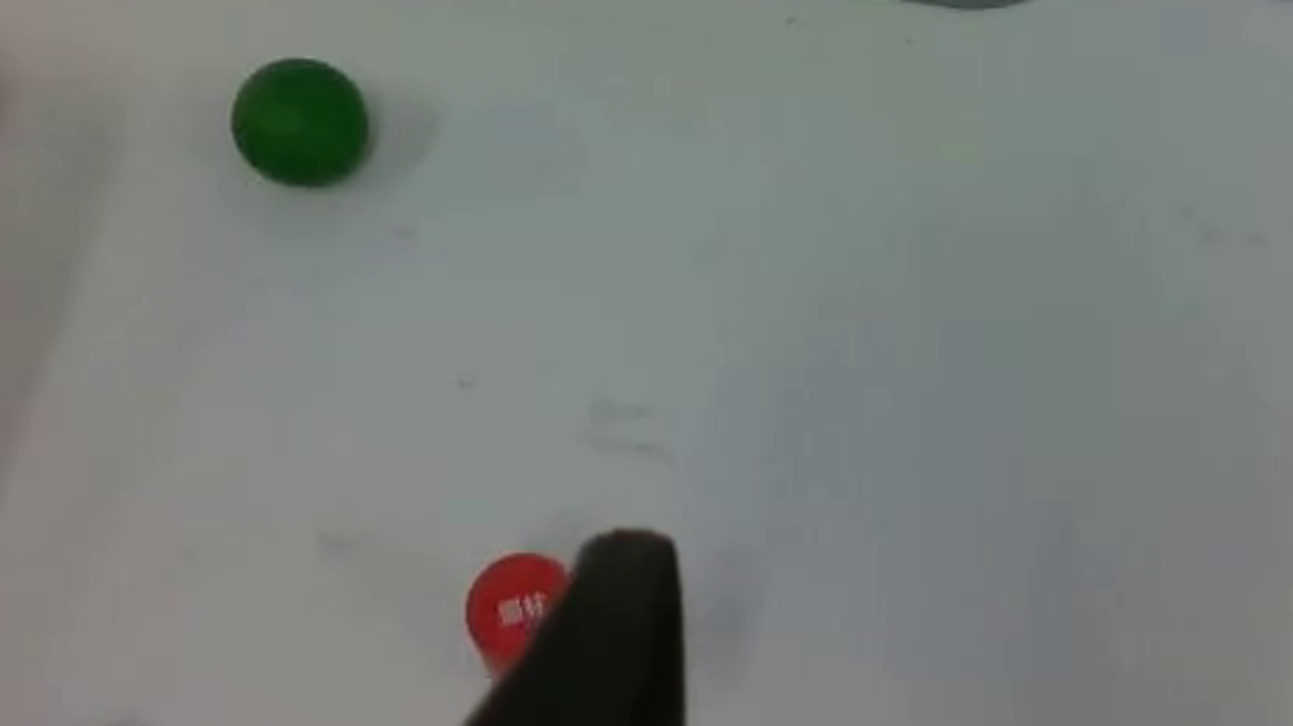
Estimate the green ball at 297,107's real width, not how big it looks in the image.
A) 0.044 m
B) 0.061 m
C) 0.031 m
-> A
